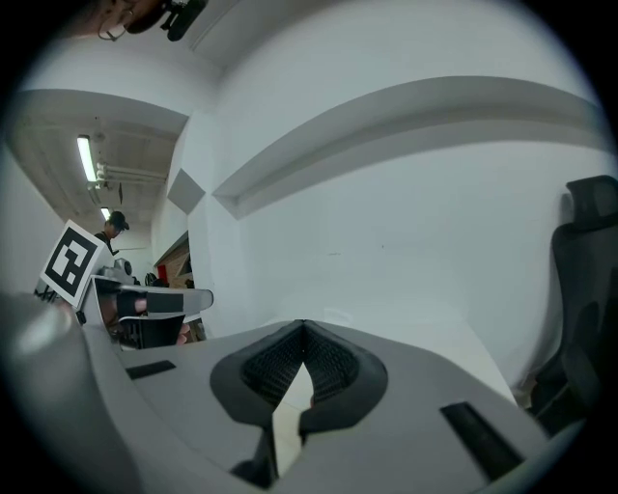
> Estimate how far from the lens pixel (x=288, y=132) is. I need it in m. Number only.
0.437
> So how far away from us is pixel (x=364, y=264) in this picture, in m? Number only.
0.492
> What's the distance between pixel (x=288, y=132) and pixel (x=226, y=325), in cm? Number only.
95.4
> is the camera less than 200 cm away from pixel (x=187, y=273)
Yes
